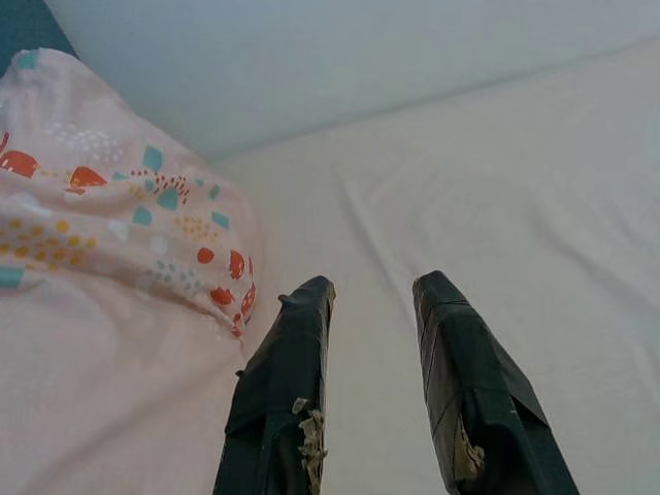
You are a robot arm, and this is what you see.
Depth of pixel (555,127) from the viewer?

65.2 centimeters

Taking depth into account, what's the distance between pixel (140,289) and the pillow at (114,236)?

4.6 centimeters

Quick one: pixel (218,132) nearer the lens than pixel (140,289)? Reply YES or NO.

NO

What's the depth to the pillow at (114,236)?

32.5 centimeters

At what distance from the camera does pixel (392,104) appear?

84.2 centimeters

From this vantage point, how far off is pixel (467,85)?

83.6 centimeters

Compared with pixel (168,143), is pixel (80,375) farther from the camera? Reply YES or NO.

NO

